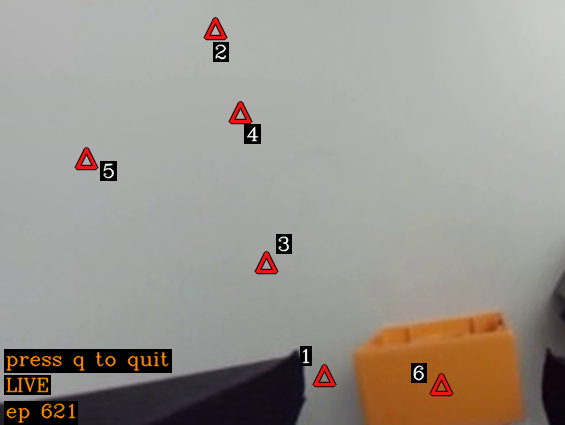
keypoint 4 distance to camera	15 centimetres.
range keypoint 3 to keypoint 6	6 centimetres.
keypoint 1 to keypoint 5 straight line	10 centimetres.
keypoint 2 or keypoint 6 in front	Keypoint 6.
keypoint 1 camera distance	13 centimetres.
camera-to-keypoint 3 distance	14 centimetres.
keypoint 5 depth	17 centimetres.
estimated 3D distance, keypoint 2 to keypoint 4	3 centimetres.
